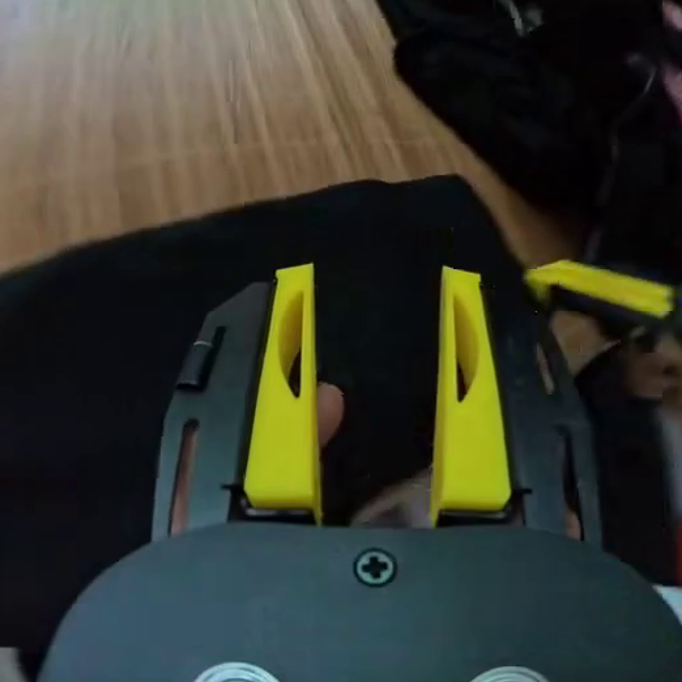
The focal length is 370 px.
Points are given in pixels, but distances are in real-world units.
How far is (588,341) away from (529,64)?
1.533 feet

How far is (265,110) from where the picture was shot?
34.0 cm

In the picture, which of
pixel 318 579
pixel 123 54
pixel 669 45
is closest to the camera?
pixel 318 579

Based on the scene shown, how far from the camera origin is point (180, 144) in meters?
0.302

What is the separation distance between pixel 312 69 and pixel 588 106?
1.311ft

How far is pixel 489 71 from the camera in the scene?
433mm

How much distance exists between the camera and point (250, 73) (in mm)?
338

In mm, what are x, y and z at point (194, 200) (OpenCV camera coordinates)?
(-134, -121, 302)

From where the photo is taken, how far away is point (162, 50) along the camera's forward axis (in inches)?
11.81

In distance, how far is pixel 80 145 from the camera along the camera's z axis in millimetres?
262

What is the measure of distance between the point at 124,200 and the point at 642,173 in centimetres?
57.8

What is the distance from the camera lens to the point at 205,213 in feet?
1.000

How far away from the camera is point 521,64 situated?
0.448 meters

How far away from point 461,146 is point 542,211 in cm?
16.3

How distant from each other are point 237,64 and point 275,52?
5.6 centimetres

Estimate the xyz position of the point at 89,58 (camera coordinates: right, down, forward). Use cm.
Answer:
(-28.2, -28.2, 26.5)

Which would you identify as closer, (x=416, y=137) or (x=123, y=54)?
(x=123, y=54)

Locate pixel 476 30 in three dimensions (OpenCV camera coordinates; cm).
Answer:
(21.9, -51.1, 44.3)

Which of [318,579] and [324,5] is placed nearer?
[318,579]

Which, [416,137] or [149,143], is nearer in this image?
[149,143]

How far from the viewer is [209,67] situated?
320 millimetres

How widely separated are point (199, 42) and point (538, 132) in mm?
461

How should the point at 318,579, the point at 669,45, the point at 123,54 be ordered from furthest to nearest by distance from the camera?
the point at 669,45 > the point at 123,54 > the point at 318,579
